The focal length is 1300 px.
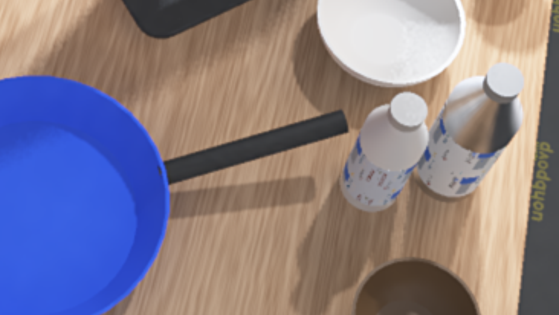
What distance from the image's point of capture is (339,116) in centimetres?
116.1

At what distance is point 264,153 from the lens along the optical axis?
1.159 metres

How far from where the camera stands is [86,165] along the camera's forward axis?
1.186 meters

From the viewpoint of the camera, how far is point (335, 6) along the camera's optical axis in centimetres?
127.1

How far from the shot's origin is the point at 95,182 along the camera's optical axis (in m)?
1.181

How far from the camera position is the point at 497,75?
1.064m

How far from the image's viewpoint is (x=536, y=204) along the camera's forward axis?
2068 mm

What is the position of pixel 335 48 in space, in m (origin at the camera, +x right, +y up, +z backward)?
(0.053, 0.105, -1.255)

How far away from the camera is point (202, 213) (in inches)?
46.77

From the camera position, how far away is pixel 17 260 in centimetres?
114.2
